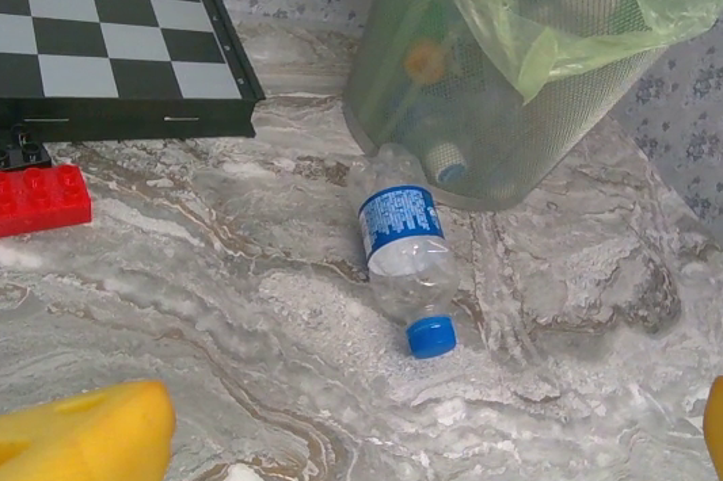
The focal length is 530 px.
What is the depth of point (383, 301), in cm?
35.6
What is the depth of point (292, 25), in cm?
55.5
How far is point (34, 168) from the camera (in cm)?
30.5
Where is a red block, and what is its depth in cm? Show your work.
Position in the image: (34, 198)
Edge pixels: (33, 169), (40, 229)
Size in pixels = sqrt((40 - 33)^2 + (229 - 169)^2) = 60 px
Physical size: about 3.5 cm
Distance from the camera = focal length * physical size / size in pixels = 530 * 3.5 / 60 = 30.9 cm
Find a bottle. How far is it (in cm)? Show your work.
Position in the image: (411, 262)
Edge pixels: (374, 157), (439, 353)
Size in pixels = sqrt((439 - 374)^2 + (353 - 157)^2) = 206 px
Physical size: about 14.8 cm
Distance from the camera = focal length * physical size / size in pixels = 530 * 14.8 / 206 = 38.1 cm
